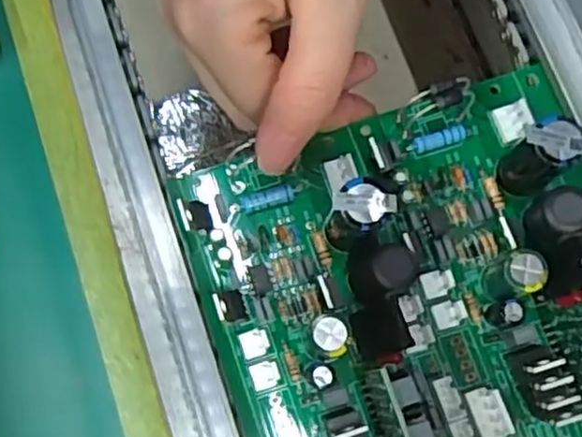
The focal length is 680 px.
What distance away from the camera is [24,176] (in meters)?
0.209

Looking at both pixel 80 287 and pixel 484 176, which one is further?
pixel 484 176

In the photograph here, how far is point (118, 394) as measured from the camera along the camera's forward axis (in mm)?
191

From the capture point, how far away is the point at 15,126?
0.694 feet

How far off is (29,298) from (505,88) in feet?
0.566

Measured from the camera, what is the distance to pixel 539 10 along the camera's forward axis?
0.244m

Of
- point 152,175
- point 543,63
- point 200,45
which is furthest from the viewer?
point 543,63

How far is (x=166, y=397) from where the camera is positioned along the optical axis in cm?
19.5

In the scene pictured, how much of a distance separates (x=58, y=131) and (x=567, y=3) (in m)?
0.173

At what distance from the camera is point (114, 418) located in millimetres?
191

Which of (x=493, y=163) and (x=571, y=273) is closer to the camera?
(x=571, y=273)

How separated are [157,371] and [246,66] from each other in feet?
0.308

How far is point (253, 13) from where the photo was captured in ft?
0.636

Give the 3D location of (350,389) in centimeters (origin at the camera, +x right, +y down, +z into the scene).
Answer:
(1.8, 5.4, 21.1)

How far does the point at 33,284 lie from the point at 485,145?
0.154 metres

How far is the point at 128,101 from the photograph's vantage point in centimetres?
22.6

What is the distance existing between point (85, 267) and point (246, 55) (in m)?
0.079

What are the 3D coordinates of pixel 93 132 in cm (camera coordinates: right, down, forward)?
(-6.4, -2.8, 21.5)

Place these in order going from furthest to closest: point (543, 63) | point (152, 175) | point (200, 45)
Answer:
point (543, 63) → point (152, 175) → point (200, 45)

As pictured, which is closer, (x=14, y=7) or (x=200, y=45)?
(x=200, y=45)

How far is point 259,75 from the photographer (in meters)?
0.204

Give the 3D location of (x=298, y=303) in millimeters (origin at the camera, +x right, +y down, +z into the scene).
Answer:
(2, 27, 215)

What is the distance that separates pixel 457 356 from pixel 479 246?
0.119ft
